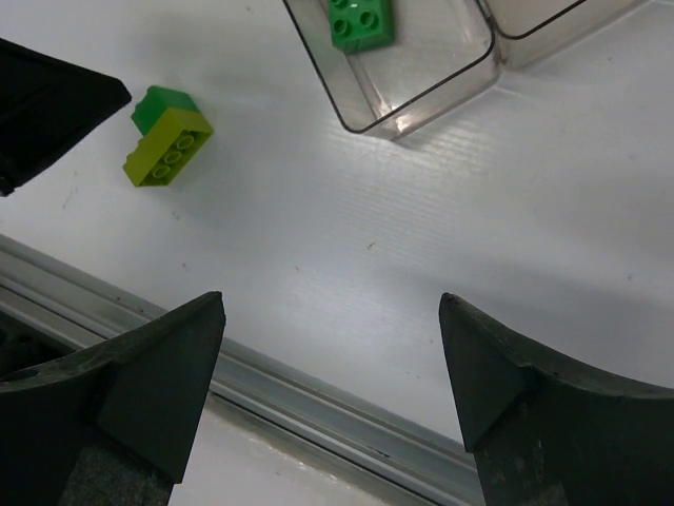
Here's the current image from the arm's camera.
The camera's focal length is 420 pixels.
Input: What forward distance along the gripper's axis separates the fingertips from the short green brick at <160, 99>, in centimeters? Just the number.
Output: 17.3
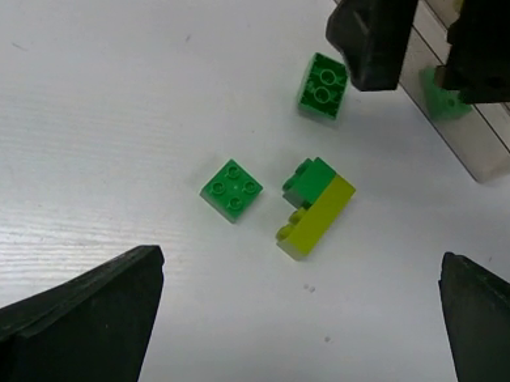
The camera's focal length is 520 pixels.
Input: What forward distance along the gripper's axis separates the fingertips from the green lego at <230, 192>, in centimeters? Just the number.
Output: 15.2
